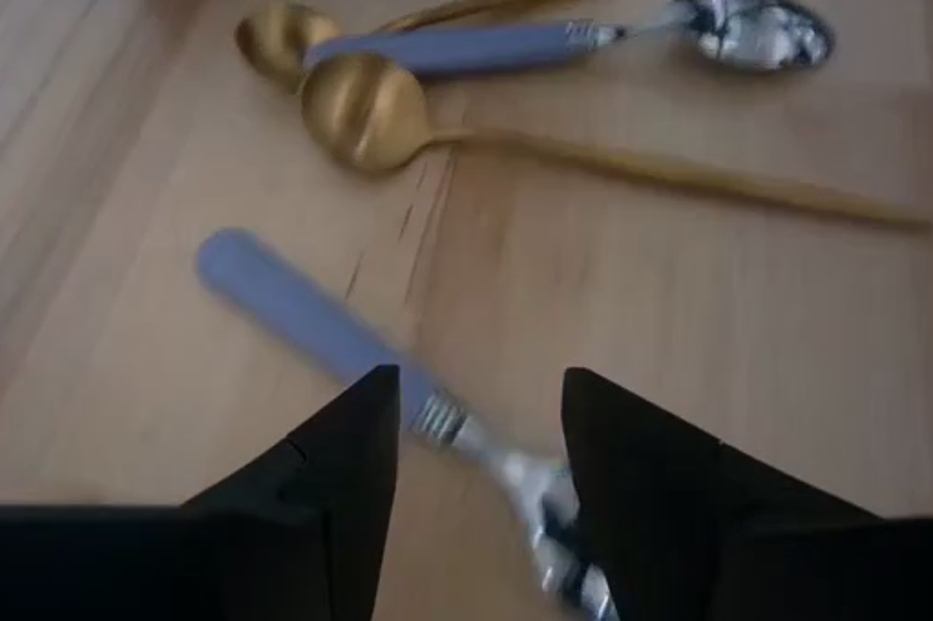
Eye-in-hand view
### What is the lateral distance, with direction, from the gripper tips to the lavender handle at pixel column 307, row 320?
Left: 4.4 centimetres.

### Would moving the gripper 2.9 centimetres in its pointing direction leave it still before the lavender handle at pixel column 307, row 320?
Yep.

